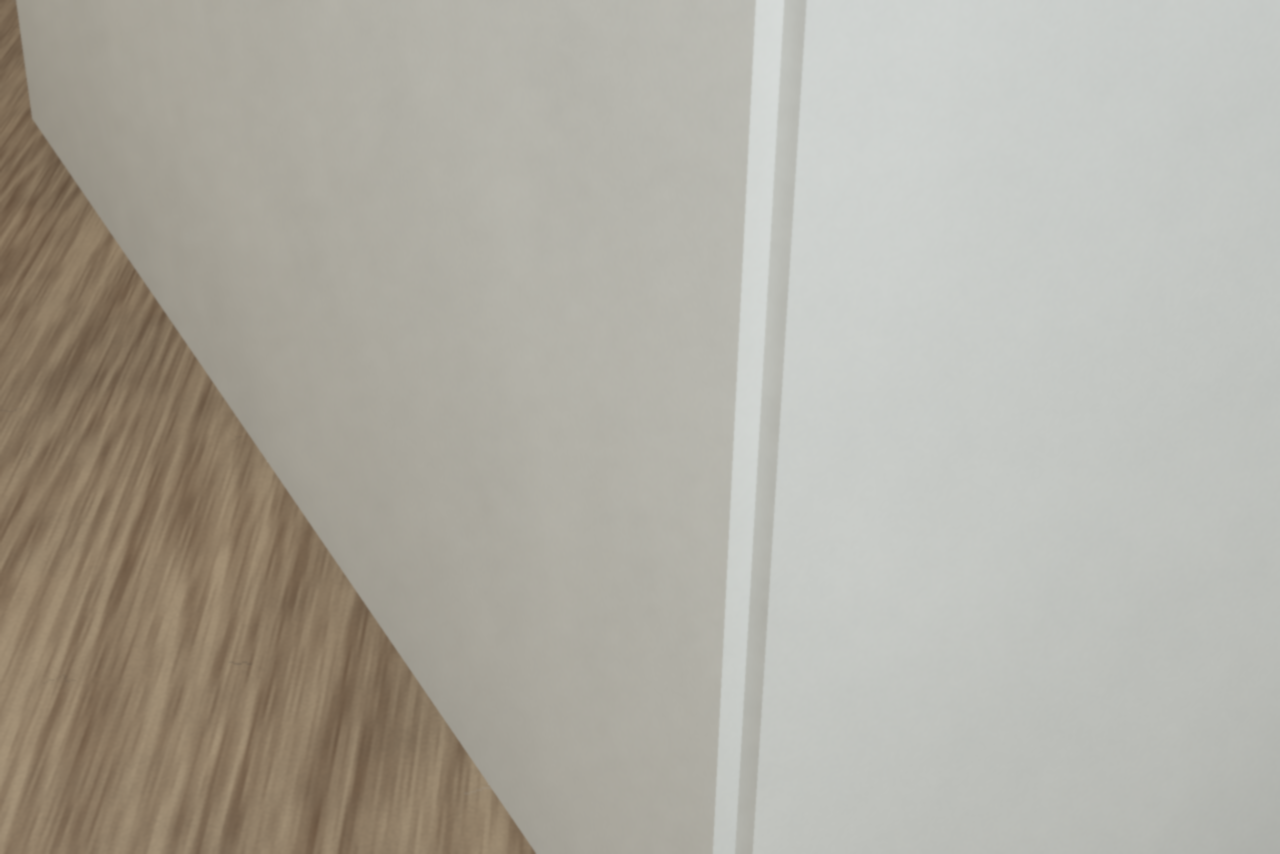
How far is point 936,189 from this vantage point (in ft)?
0.763

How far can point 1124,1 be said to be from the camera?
23.3cm

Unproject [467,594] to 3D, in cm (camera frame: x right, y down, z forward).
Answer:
(-2.9, 2.8, 34.4)

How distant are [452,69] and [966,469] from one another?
0.325ft

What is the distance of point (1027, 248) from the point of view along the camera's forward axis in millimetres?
244

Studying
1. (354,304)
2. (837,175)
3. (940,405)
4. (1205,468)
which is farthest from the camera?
(354,304)

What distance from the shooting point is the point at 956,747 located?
0.921 ft

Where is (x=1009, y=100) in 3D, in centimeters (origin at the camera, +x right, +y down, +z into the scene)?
(4.2, -3.7, 23.2)

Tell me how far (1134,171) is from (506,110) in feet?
0.288

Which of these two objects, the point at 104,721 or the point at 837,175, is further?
the point at 104,721

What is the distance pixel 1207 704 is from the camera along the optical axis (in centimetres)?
30.4

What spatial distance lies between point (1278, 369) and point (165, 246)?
30.1 centimetres

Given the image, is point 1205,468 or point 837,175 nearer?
point 837,175

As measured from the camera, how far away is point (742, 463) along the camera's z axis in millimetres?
244

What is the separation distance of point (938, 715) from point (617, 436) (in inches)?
2.28

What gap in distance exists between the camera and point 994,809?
291 millimetres

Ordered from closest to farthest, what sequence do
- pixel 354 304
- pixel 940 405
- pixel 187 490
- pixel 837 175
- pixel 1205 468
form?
pixel 837 175 → pixel 940 405 → pixel 1205 468 → pixel 354 304 → pixel 187 490

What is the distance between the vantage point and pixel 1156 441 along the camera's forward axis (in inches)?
10.66

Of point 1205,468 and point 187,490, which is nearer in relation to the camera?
point 1205,468

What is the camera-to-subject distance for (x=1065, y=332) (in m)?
0.253

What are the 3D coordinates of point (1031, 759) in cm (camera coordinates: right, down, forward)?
(5.6, 4.7, 29.0)

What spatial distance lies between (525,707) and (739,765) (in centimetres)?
6.9

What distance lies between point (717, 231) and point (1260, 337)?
83mm
